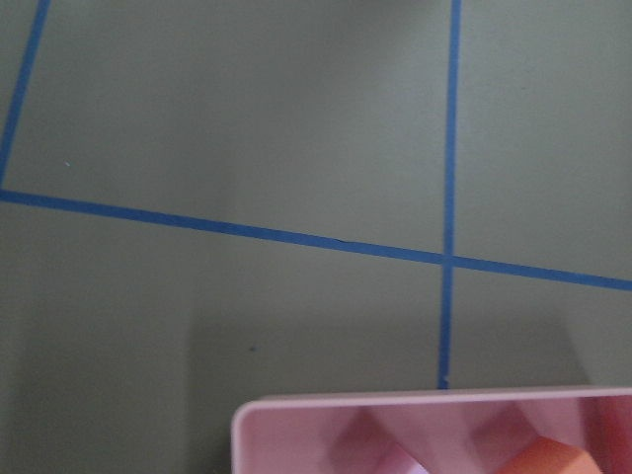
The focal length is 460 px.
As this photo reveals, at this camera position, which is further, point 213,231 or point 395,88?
point 395,88

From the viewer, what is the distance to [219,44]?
43.8 centimetres

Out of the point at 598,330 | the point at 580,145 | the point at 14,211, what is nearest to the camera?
the point at 14,211

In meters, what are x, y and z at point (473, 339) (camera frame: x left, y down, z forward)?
(-0.140, 0.089, 0.408)

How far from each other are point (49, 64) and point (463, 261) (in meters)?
0.420

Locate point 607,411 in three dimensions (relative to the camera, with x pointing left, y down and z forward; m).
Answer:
(-0.254, 0.150, 0.396)

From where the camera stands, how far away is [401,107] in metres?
0.444

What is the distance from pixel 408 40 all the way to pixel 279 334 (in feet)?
1.028

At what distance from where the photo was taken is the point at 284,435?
374mm

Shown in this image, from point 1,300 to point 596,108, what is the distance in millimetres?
583

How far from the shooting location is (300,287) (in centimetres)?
40.2

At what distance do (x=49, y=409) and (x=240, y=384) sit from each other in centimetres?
15.2

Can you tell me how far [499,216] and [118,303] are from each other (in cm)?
35.0

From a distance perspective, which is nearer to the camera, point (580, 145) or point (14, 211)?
point (14, 211)

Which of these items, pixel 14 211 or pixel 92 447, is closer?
pixel 92 447

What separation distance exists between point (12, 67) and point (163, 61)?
0.134 meters

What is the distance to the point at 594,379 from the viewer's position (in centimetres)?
41.1

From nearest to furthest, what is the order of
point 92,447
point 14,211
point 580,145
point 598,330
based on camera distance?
point 92,447 < point 14,211 < point 598,330 < point 580,145

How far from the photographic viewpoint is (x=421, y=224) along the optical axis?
0.424 metres

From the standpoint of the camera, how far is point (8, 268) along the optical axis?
38.2 centimetres

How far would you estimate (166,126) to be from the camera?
1.372 ft

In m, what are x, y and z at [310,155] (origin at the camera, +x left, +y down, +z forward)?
(0.005, -0.078, 0.426)

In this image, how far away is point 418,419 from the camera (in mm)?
387
